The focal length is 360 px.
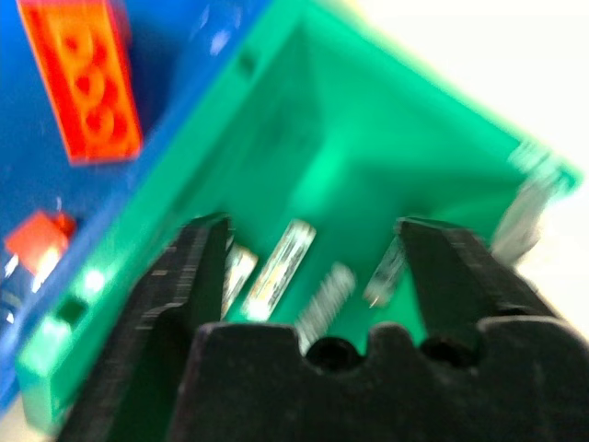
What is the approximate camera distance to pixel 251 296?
17.8 cm

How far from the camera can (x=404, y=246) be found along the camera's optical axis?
0.108 meters

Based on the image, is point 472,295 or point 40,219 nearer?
point 472,295

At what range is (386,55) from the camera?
12.1cm

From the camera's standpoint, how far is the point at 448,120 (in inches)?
4.84

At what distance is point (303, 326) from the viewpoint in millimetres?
181

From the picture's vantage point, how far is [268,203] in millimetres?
188

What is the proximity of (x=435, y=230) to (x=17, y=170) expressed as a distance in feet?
0.604

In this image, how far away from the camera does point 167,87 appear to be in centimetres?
18.3

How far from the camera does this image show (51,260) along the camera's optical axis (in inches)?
6.08

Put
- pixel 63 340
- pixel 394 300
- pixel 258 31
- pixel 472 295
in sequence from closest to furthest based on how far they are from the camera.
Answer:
1. pixel 472 295
2. pixel 63 340
3. pixel 258 31
4. pixel 394 300

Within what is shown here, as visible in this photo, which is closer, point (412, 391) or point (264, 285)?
point (412, 391)

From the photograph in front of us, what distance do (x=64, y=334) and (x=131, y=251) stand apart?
1.06 inches

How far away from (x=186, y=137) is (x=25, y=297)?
11.7cm

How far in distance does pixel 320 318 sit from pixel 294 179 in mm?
73

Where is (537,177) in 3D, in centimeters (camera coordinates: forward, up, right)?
(12.0, 1.4, 8.3)

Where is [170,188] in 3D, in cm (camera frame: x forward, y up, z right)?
(10.6, 1.0, -3.5)

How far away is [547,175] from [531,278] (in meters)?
0.113

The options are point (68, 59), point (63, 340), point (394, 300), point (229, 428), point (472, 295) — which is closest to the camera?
point (229, 428)

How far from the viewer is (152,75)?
0.598 ft

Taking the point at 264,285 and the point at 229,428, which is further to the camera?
the point at 264,285

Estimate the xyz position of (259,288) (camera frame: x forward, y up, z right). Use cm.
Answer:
(18.0, -3.4, -1.5)
